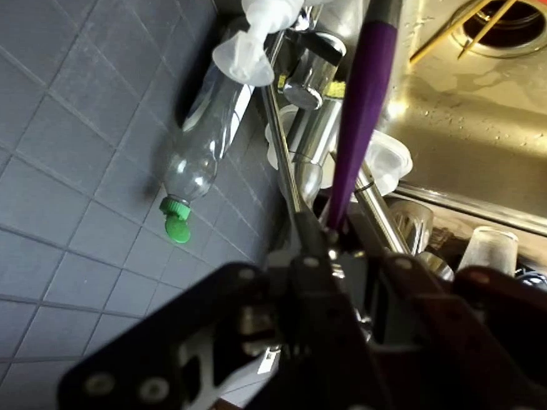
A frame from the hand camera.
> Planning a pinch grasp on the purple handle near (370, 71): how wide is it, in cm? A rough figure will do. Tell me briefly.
About 1 cm across.
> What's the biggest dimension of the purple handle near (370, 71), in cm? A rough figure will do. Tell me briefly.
7 cm end to end.
